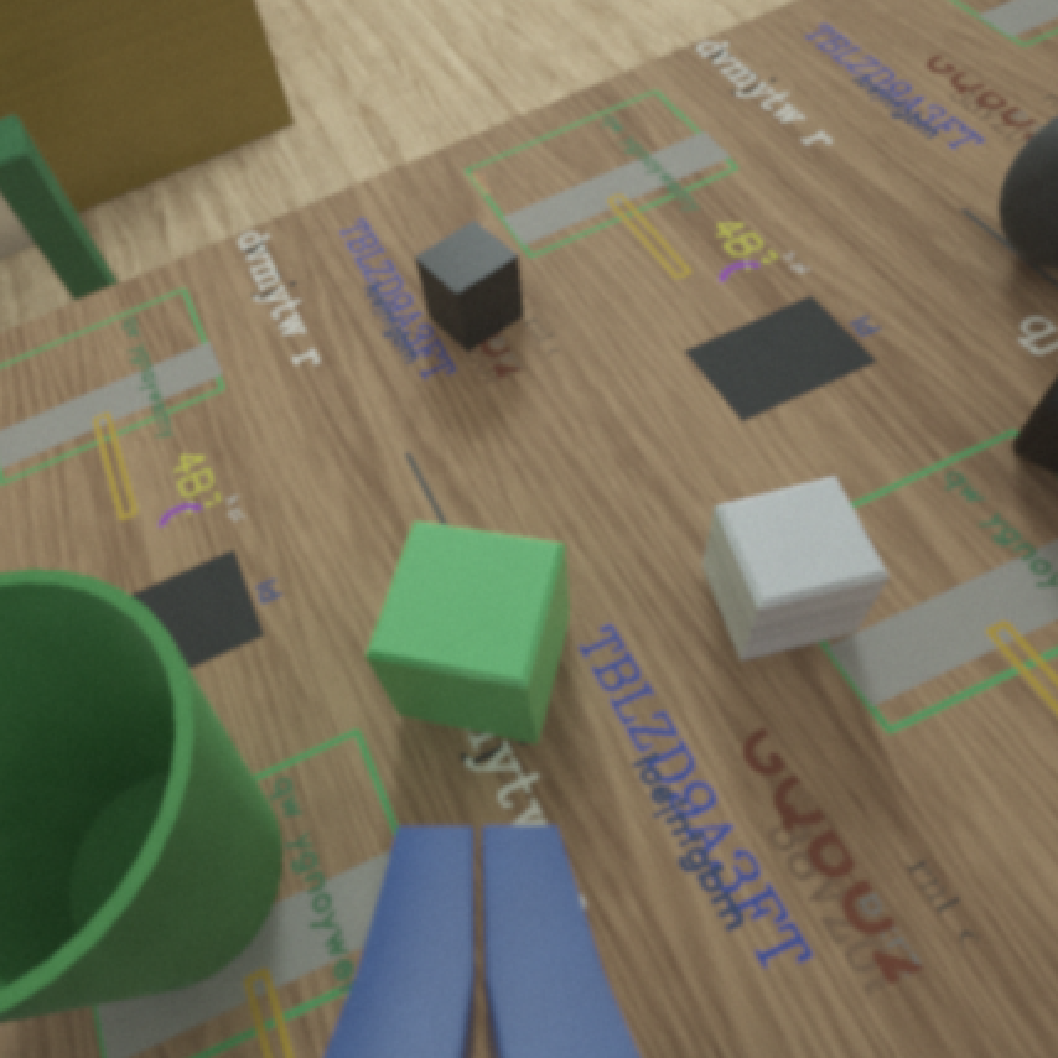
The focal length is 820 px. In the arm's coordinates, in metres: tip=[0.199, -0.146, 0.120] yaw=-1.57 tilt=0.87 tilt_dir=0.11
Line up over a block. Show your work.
Block: at (474, 630)
Going straight down, the gripper lands at: (532, 950)
Error right in the picture: about -0.008 m
Error up in the picture: about 0.061 m
Picture right, in the arm's axes = (cos(yaw), sin(yaw)) = (cos(-1.57), sin(-1.57)) = (0.001, -1.000)
Picture up, in the arm's axes = (-sin(yaw), cos(yaw)) = (1.000, 0.001)
Move = error right * picture right + error up * picture up = -0.008 * (0.001, -1.000) + 0.061 * (1.000, 0.001) = (0.061, 0.008) m
Goal = tip + move = (0.199, -0.146) + (0.061, 0.008) = (0.260, -0.138) m
Distance to move = sqrt(0.061^2 + 0.008^2) = 0.062 m
Lined up already (within 0.02 m)? 0.062 >= 0.02, so no
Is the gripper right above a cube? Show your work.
Cube: at (791, 568)
Going straight down, the gripper lands at: (532, 950)
Error right in the picture: about 0.063 m
Error up in the picture: about 0.075 m
Picture right, in the arm's axes = (cos(yaw), sin(yaw)) = (cos(-1.57), sin(-1.57)) = (0.001, -1.000)
Picture up, in the arm's axes = (-sin(yaw), cos(yaw)) = (1.000, 0.001)
Move = error right * picture right + error up * picture up = 0.063 * (0.001, -1.000) + 0.075 * (1.000, 0.001) = (0.075, -0.063) m
Goal = tip + move = (0.199, -0.146) + (0.075, -0.063) = (0.274, -0.209) m
Distance to move = sqrt(0.075^2 + (-0.063)^2) = 0.098 m
Lined up (within 0.02 m)? 0.098 >= 0.02, so no
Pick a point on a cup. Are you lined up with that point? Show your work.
Cup: at (8, 818)
Going straight down, the gripper lands at: (532, 950)
Error right in the picture: about -0.116 m
Error up in the picture: about 0.027 m
Picture right, in the arm's axes = (cos(yaw), sin(yaw)) = (cos(-1.57), sin(-1.57)) = (0.001, -1.000)
Picture up, in the arm's axes = (-sin(yaw), cos(yaw)) = (1.000, 0.001)
Move = error right * picture right + error up * picture up = -0.116 * (0.001, -1.000) + 0.027 * (1.000, 0.001) = (0.027, 0.116) m
Goal = tip + move = (0.199, -0.146) + (0.027, 0.116) = (0.226, -0.030) m
Distance to move = sqrt(0.027^2 + 0.116^2) = 0.119 m
Lined up (within 0.02 m)? 0.119 >= 0.02, so no
